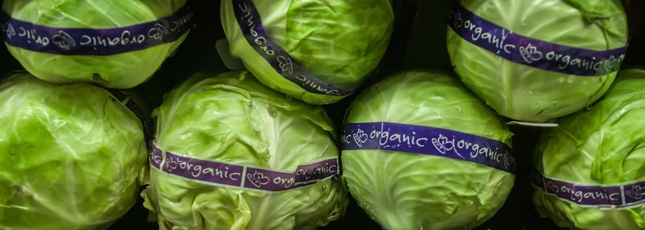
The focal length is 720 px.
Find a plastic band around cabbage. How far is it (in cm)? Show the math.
Location: (241, 173)
Edges: (151, 163), (339, 174)
Size in the image = √((339 − 151)² + (174 − 163)²) = 188 px
Physical size ≈ 16.5 cm
Depth = focal length × physical size ÷ size in the image = 720 × 16.5 ÷ 188 = 63.2 cm
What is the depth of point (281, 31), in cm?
61.1
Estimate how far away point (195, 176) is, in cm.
62.1
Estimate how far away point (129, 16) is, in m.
0.610
